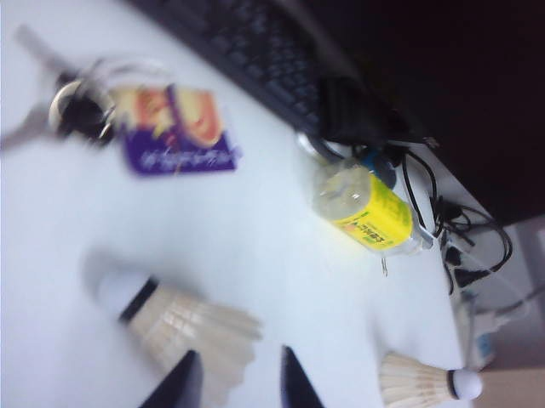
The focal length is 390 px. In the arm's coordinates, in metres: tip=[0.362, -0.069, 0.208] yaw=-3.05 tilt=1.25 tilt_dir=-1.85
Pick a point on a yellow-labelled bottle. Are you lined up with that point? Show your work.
Yellow-labelled bottle: at (370, 209)
Where the gripper would land if lowered straight down: (28, 396)
Offset right in the picture ≈ 0.224 m
Offset up in the picture ≈ 0.184 m
Picture right, in the arm's axes = (cos(yaw), sin(yaw)) = (cos(-3.05), sin(-3.05)) = (-0.996, -0.091)
Picture up, in the arm's axes = (-sin(yaw), cos(yaw)) = (0.091, -0.996)
Move = offset right * picture right + offset up * picture up = 0.224 * (-0.996, -0.091) + 0.184 * (0.091, -0.996) = (-0.206, -0.204) m
Goal = tip + move = (0.362, -0.069) + (-0.206, -0.204) = (0.156, -0.273) m
Length of the move = sqrt((-0.206)^2 + (-0.204)^2) = 0.290 m
Lined up (within 0.02 m)? 0.290 >= 0.02, so no
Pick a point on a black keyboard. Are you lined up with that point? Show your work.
Black keyboard: at (248, 51)
Where the gripper would land if lowered straight down: (28, 396)
Offset right in the picture ≈ 0.066 m
Offset up in the picture ≈ 0.279 m
Picture right, in the arm's axes = (cos(yaw), sin(yaw)) = (cos(-3.05), sin(-3.05)) = (-0.996, -0.091)
Picture up, in the arm's axes = (-sin(yaw), cos(yaw)) = (0.091, -0.996)
Move = offset right * picture right + offset up * picture up = 0.066 * (-0.996, -0.091) + 0.279 * (0.091, -0.996) = (-0.040, -0.284) m
Goal = tip + move = (0.362, -0.069) + (-0.040, -0.284) = (0.322, -0.353) m
Length of the move = sqrt((-0.040)^2 + (-0.284)^2) = 0.287 m
Lined up (within 0.02 m)? 0.287 >= 0.02, so no
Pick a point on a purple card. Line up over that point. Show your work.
Purple card: at (174, 135)
Where the gripper would land if lowered straight down: (28, 396)
Offset right in the picture ≈ 0.031 m
Offset up in the picture ≈ 0.170 m
Picture right, in the arm's axes = (cos(yaw), sin(yaw)) = (cos(-3.05), sin(-3.05)) = (-0.996, -0.091)
Picture up, in the arm's axes = (-sin(yaw), cos(yaw)) = (0.091, -0.996)
Move = offset right * picture right + offset up * picture up = 0.031 * (-0.996, -0.091) + 0.170 * (0.091, -0.996) = (-0.015, -0.172) m
Goal = tip + move = (0.362, -0.069) + (-0.015, -0.172) = (0.347, -0.241) m
Length of the move = sqrt((-0.015)^2 + (-0.172)^2) = 0.173 m
Lined up to begin with (within 0.02 m)? 0.173 >= 0.02, so no
